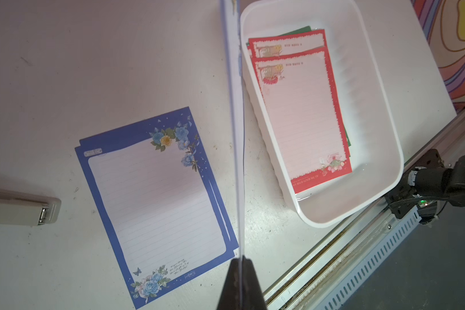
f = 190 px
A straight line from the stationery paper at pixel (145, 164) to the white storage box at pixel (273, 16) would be 32.2 cm long.
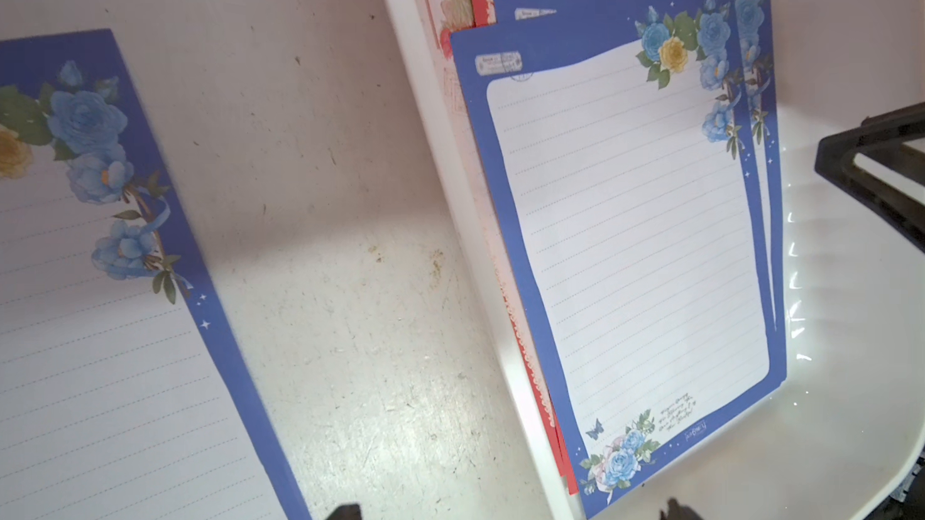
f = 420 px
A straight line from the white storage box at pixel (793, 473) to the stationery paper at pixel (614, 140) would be 23.3 cm long.
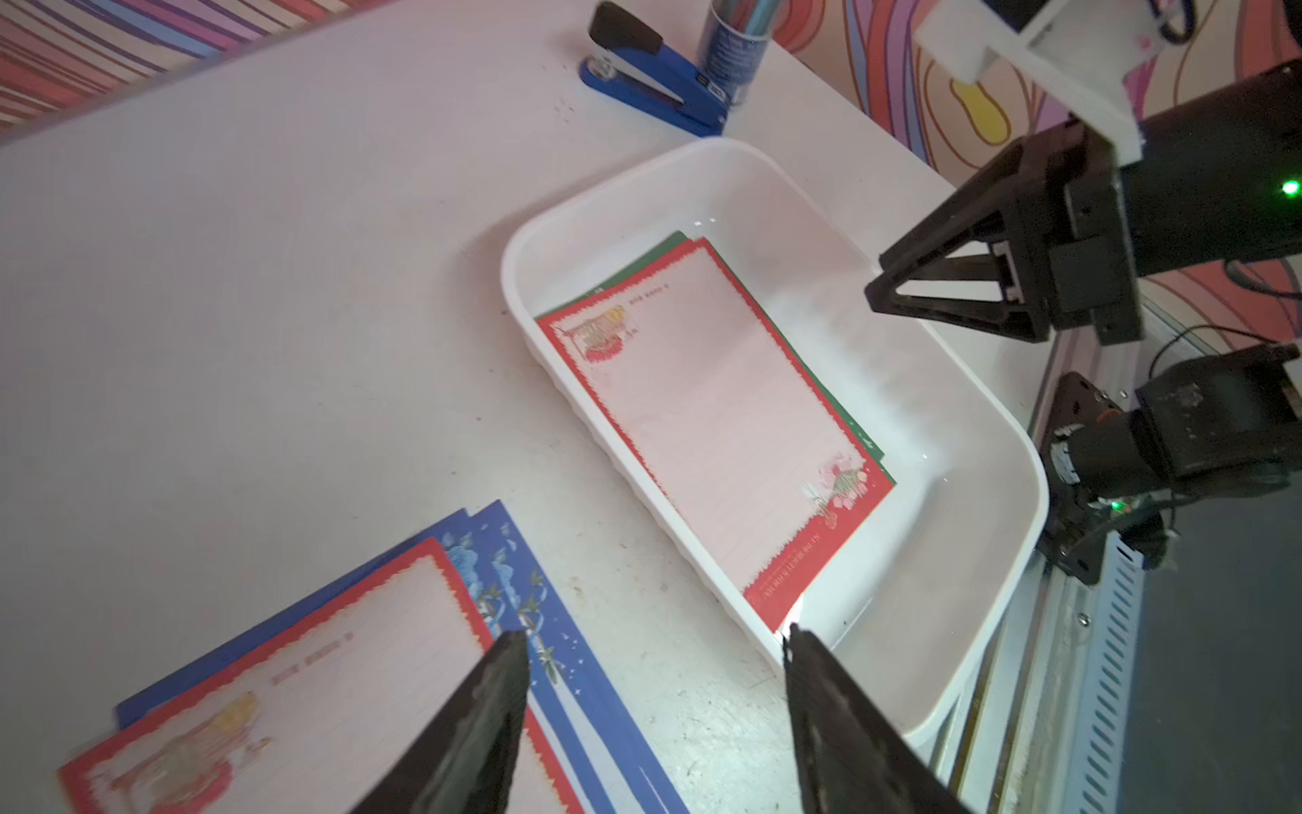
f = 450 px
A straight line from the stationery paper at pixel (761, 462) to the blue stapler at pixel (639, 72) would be 37.8 cm long.
